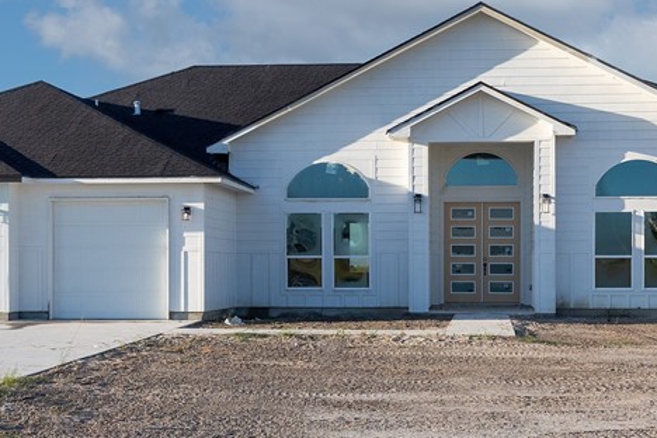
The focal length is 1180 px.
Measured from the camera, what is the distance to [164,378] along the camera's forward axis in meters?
14.2

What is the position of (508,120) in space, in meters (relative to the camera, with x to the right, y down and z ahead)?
(3.60, -1.97, 23.70)

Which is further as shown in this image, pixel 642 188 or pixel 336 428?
pixel 642 188

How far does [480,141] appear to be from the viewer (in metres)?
23.8

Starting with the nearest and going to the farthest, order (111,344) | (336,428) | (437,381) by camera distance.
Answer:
(336,428) < (437,381) < (111,344)

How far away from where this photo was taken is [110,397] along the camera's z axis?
40.8 ft

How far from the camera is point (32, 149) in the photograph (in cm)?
2378

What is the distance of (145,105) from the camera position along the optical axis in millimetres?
28836

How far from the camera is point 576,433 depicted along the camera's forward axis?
10.6 m

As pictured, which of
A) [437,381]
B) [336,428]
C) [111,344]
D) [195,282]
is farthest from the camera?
[195,282]

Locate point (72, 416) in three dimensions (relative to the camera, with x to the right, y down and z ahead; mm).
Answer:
(-2427, 1870, 11152)

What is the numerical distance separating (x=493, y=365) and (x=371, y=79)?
407 inches

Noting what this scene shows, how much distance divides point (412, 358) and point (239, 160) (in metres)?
9.50

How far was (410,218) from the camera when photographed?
79.9 ft

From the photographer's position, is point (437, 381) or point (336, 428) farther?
point (437, 381)

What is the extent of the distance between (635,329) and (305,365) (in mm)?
8280

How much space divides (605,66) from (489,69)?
7.73 feet

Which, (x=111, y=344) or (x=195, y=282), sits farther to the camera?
(x=195, y=282)

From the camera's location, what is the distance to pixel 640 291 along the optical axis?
79.5ft

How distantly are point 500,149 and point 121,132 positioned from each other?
810 cm

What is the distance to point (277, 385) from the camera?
44.9 ft

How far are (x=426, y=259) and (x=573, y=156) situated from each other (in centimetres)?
365

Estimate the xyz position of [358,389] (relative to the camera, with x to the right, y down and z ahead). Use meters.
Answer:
(0.34, 1.94, 13.40)
